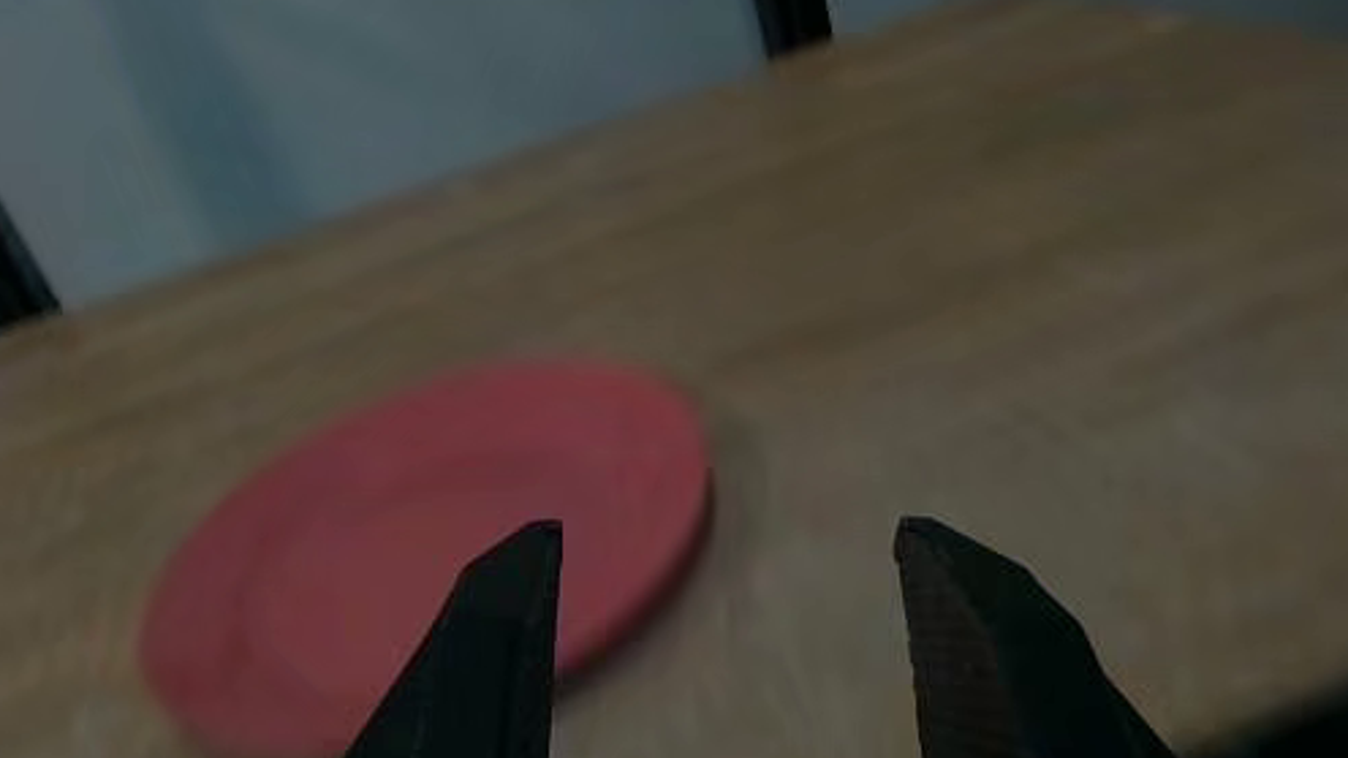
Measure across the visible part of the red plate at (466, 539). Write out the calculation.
Real span ≈ 17.7 cm
Edge pixels: (141, 663), (702, 450)
Apparent span = √((702 - 141)² + (663 - 450)²) = 600 px
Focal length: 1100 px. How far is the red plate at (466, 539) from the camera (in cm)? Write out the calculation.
Distance = focal length · real span / apparent span = 1100 · 17.7 / 600 = 32.5 cm
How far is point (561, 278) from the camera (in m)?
0.525
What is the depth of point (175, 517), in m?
0.425
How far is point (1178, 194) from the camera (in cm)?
39.4
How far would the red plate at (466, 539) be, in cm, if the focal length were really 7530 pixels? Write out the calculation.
Distance = focal length · real span / apparent span = 7530 · 17.7 / 600 = 222.1 cm
